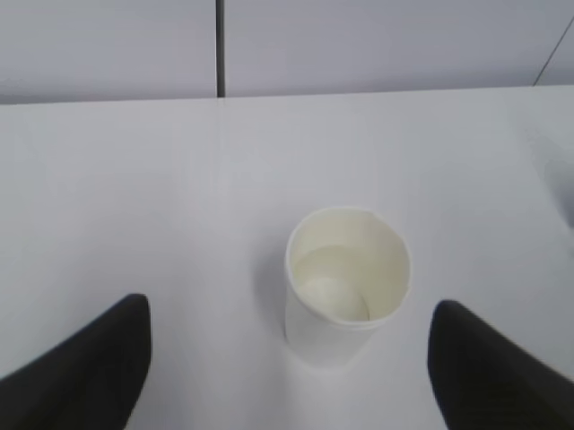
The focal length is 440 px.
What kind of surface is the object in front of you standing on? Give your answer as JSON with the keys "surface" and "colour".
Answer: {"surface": "smooth, flat tabletop-like surface", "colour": "white or pale grey"}
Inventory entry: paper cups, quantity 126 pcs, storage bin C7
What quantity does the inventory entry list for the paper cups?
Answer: 126 pcs
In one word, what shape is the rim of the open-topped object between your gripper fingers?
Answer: Round
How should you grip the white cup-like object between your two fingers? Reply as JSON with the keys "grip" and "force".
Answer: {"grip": "close the fingers on opposite sides of its outer wall", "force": "gentle, so the wall is not crushed"}
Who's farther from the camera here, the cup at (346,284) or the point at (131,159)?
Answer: point at (131,159)
